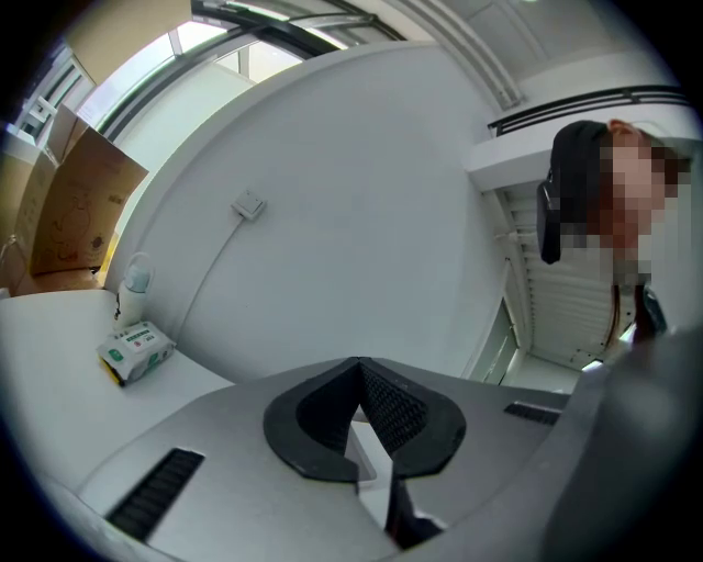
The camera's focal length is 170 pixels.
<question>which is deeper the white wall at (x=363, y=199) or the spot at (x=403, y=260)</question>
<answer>The spot at (x=403, y=260).</answer>
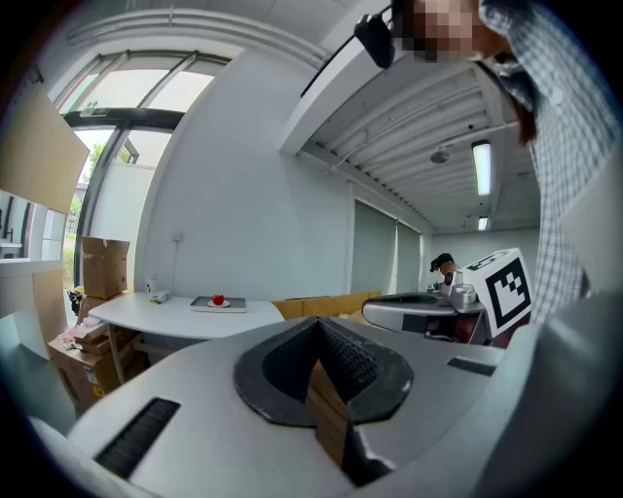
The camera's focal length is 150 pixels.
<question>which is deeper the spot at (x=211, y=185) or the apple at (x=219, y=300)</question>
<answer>The spot at (x=211, y=185).</answer>
